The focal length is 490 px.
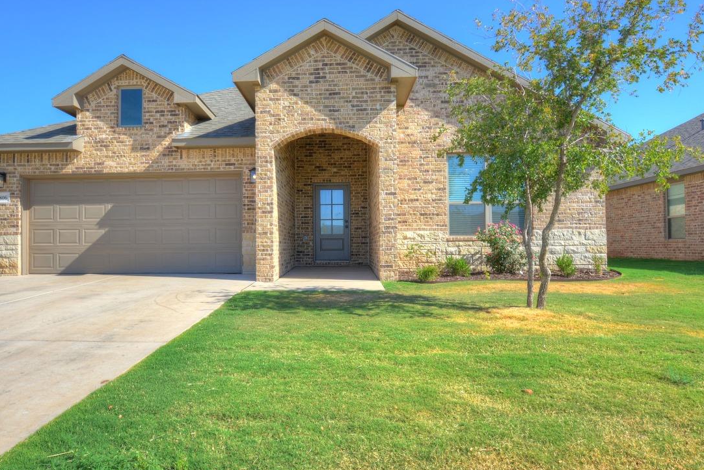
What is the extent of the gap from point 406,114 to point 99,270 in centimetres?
873

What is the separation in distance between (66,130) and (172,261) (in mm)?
4765

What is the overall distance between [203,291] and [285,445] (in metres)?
6.71

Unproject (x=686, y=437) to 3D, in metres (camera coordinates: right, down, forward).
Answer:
(2.02, 1.23, 3.13)

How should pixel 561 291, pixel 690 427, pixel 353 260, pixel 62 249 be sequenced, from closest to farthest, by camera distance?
pixel 690 427
pixel 561 291
pixel 62 249
pixel 353 260

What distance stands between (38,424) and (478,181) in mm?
6252

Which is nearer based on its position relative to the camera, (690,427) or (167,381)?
(690,427)

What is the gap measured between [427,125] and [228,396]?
33.5 ft

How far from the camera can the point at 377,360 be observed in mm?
4622

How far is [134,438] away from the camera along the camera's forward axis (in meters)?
2.88

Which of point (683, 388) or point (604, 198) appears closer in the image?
point (683, 388)

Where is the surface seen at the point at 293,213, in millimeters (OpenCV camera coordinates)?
(-1745, -647, 14448)

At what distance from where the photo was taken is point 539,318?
6593mm

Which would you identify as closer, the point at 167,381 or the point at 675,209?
the point at 167,381

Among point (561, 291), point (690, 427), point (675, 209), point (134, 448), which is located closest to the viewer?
point (134, 448)

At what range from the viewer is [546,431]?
3142 millimetres

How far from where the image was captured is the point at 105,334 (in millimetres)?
5682

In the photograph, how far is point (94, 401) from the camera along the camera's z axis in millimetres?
3478

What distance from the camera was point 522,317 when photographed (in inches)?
262

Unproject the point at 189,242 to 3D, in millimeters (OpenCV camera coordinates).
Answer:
(-4104, 186, 12144)

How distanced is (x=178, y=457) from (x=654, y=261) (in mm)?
19531

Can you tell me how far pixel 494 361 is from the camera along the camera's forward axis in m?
4.62

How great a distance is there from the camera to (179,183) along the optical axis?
12204mm
